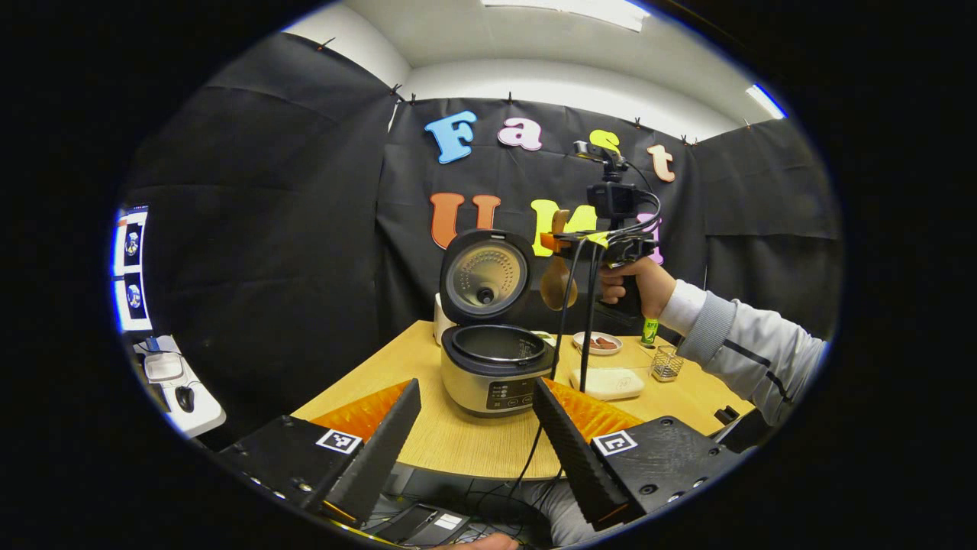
Operator: In the real world, how wide is the raised lid near (485, 277)? I need it in centimetres.
Robot: 21.3
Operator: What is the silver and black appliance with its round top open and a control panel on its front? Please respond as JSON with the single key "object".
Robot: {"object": "rice cooker"}
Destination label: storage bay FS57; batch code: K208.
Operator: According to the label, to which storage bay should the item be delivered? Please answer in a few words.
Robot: Storage bay FS57
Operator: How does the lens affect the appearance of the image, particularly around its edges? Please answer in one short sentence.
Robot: The image shows wide-angle fisheye distortion, with a black border surrounding a rounded view.
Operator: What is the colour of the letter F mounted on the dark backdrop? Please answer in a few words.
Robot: Light blue
